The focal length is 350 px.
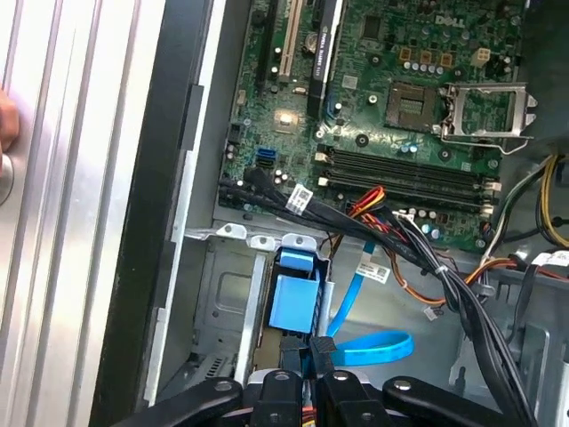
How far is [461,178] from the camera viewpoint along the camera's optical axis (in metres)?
0.306

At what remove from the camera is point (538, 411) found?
0.219 m

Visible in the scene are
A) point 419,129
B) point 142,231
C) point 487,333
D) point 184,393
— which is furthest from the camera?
point 419,129

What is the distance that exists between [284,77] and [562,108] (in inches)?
8.53

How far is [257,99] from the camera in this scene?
1.058ft

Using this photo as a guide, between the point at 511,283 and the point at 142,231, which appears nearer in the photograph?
the point at 142,231

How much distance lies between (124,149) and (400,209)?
26.8 centimetres

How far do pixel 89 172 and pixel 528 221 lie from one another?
0.419 m

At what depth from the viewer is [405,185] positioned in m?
0.306

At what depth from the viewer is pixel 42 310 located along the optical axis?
0.344m

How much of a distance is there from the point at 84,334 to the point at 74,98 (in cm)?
23.4

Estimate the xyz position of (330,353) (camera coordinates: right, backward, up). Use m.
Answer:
(0.020, -0.143, -0.055)

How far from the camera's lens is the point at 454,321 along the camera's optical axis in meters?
0.326

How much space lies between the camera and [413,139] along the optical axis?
12.51 inches

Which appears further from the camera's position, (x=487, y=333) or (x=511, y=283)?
(x=511, y=283)

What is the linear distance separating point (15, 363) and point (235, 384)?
35.7 cm

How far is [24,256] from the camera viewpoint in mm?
346

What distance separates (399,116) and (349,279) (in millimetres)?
156

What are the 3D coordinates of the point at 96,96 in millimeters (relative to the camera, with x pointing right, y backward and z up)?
(-185, -347, 120)

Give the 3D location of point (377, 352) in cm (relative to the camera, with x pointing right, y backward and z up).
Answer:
(4.7, -17.3, -6.7)

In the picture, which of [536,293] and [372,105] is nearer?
[536,293]

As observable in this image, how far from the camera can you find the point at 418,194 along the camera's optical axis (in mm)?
304

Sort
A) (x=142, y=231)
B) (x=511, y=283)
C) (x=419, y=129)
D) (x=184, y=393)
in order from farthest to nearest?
(x=419, y=129) > (x=511, y=283) > (x=142, y=231) > (x=184, y=393)
